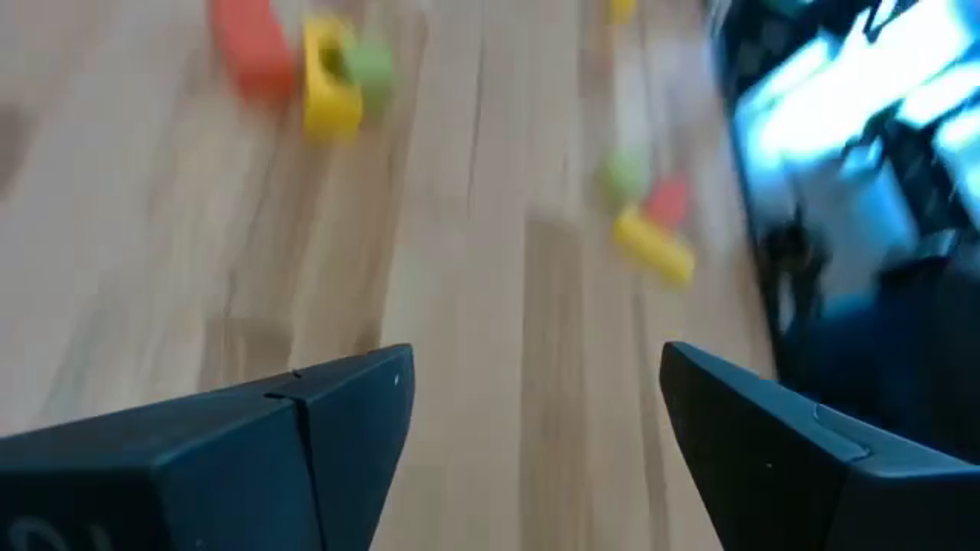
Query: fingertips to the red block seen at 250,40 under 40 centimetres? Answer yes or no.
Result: yes
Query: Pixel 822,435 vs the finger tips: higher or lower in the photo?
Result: lower
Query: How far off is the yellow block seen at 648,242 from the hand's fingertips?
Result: 288 millimetres
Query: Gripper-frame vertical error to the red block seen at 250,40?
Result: 87 millimetres up
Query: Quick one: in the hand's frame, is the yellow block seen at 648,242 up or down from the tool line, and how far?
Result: 45 millimetres down
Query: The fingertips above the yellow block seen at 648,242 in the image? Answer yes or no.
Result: no
